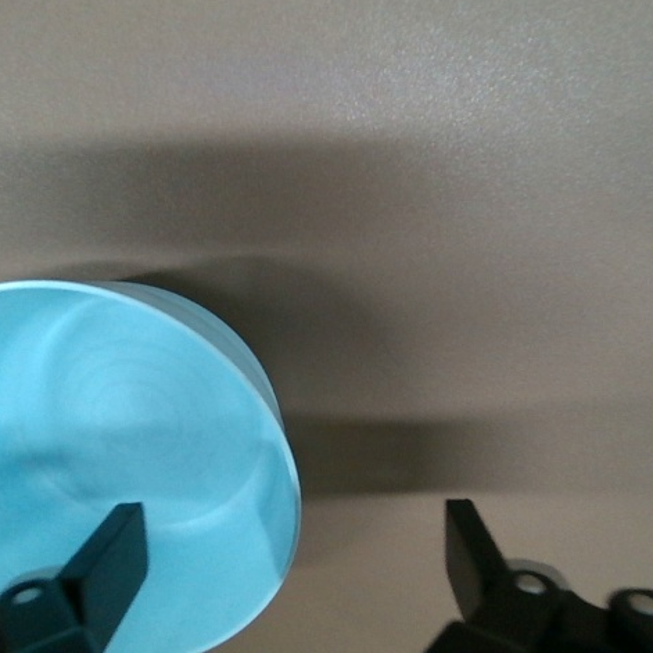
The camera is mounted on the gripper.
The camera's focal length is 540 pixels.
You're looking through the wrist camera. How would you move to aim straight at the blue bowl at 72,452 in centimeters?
left 8.1, up 1.1

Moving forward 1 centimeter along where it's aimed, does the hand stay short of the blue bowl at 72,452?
Yes

